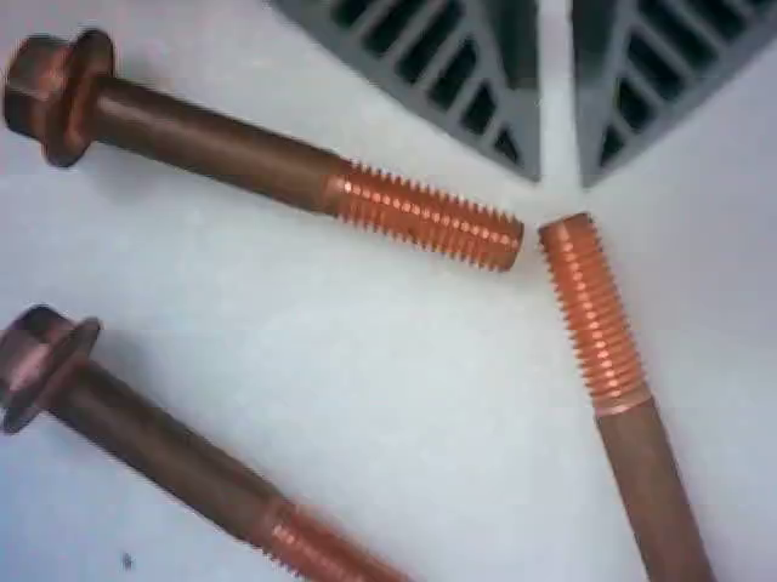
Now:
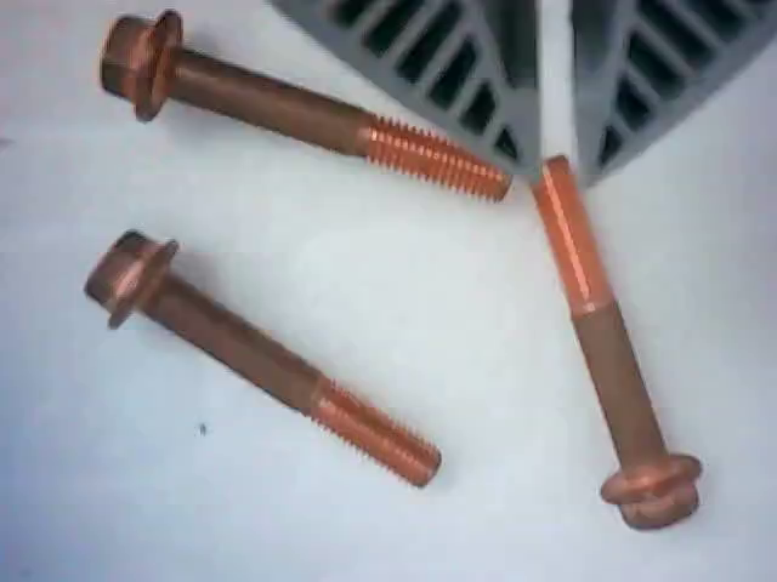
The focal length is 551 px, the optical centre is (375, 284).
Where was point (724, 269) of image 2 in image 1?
out of view
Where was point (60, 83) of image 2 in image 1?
out of view
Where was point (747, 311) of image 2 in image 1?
out of view
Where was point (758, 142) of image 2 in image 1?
out of view
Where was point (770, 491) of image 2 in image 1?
out of view
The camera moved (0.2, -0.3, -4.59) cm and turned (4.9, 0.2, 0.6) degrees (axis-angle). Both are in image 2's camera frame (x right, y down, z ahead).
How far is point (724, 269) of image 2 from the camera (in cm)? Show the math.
In image 1: out of view, so can't triangulate
Depth by eye ≈ 23.8 cm
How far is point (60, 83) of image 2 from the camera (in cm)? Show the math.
In image 1: out of view, so can't triangulate
Depth by eye ≈ 23.9 cm
